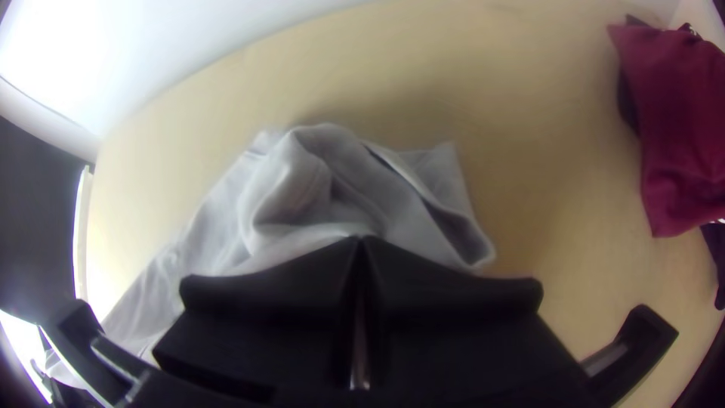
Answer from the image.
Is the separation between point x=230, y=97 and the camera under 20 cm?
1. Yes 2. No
2
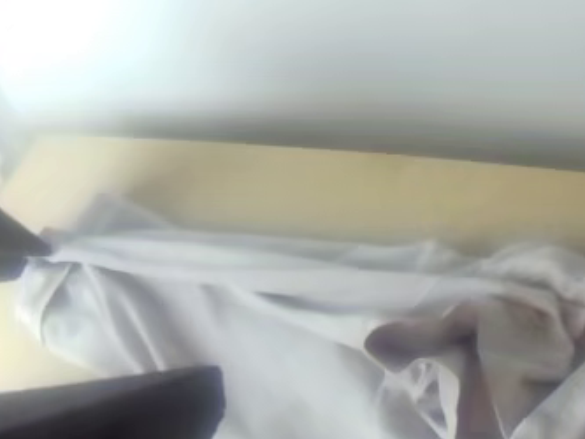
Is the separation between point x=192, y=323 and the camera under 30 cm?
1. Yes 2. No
2
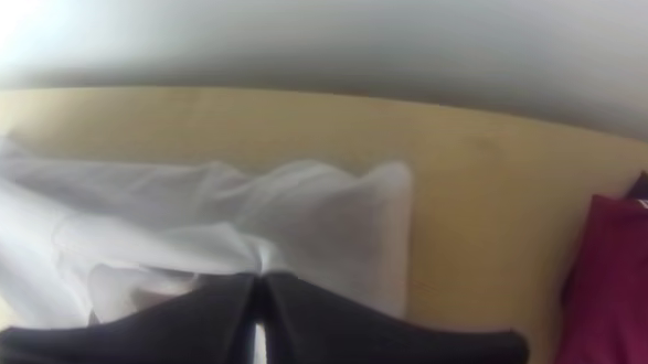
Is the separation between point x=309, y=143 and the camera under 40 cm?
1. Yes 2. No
1
